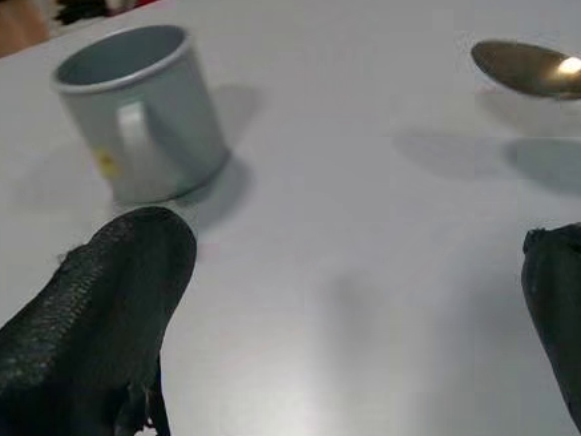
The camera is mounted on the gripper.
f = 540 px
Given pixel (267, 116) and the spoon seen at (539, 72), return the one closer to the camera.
the spoon seen at (539, 72)
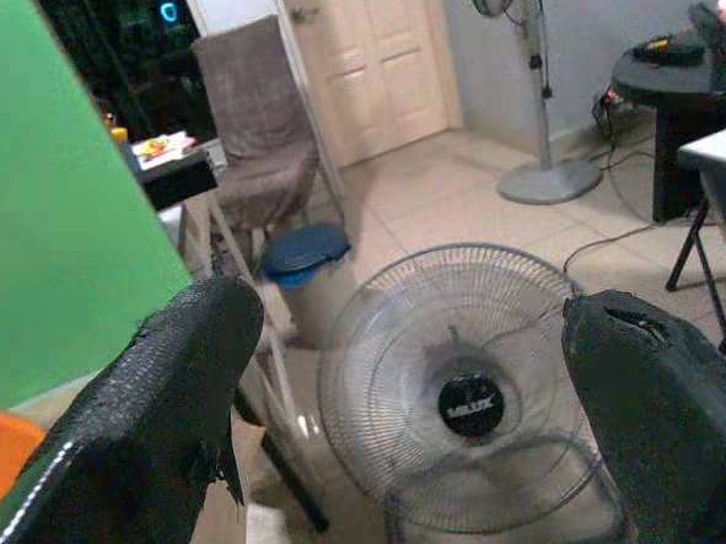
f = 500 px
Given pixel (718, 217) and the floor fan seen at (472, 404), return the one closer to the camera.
the floor fan seen at (472, 404)
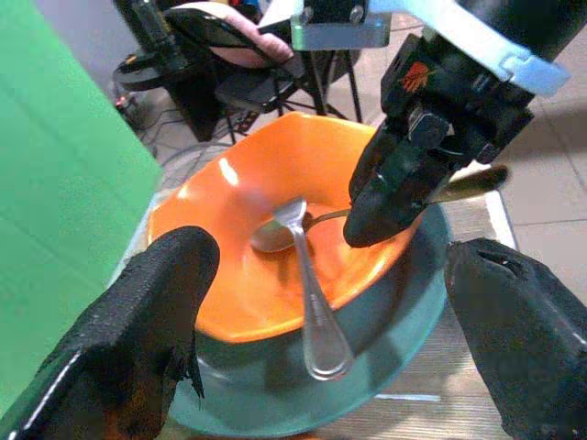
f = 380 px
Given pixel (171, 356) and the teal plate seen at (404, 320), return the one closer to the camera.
pixel (171, 356)
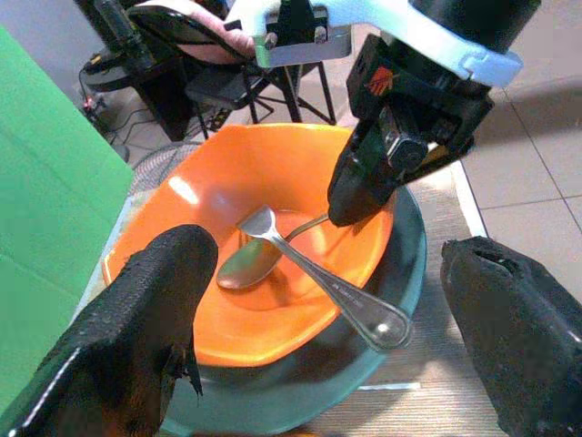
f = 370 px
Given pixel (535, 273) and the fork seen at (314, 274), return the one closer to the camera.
pixel (535, 273)
